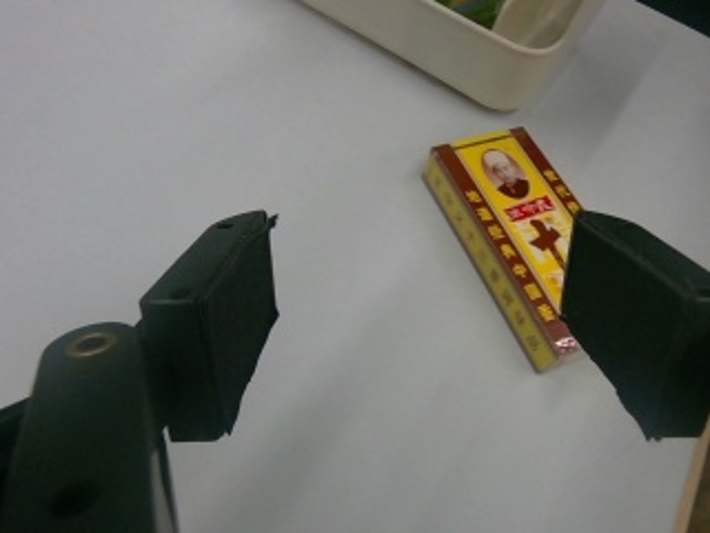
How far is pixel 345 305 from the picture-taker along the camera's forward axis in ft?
0.714

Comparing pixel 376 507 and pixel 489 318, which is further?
pixel 489 318

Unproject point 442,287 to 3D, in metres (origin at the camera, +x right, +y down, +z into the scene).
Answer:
(0.042, 0.010, 0.228)

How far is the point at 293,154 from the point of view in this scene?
10.21 inches

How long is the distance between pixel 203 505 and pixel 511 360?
13.6 cm

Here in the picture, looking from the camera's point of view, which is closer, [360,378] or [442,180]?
[360,378]

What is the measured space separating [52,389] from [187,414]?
21mm

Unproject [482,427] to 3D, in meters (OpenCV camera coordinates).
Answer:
(0.053, 0.067, 0.196)

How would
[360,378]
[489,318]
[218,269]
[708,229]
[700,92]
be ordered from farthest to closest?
[700,92]
[708,229]
[489,318]
[360,378]
[218,269]

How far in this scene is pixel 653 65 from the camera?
1.141ft

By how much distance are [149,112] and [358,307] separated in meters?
0.156

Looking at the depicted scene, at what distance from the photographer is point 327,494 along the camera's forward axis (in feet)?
0.583

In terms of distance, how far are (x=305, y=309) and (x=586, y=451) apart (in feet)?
0.441

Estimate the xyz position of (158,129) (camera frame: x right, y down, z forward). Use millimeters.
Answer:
(-101, -71, 257)

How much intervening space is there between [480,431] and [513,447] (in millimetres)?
15

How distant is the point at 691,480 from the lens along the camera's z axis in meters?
0.194

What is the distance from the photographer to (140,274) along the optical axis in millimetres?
215

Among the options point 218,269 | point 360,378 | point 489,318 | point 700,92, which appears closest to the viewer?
point 218,269

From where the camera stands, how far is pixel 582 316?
9.7 cm

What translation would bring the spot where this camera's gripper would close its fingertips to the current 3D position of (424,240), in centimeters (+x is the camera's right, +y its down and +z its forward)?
(2.3, -0.8, 13.4)

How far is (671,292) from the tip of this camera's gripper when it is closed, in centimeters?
5.2

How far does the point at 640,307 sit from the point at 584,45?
34.2 cm

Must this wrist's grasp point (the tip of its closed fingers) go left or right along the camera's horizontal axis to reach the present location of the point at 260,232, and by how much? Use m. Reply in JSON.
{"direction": "left", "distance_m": 0.031}

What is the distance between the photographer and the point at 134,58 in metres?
0.282

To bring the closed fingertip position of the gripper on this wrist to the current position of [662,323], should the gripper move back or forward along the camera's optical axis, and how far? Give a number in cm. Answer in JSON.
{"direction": "back", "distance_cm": 3.2}

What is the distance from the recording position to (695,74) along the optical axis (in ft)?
1.148

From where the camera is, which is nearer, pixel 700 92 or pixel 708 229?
pixel 708 229
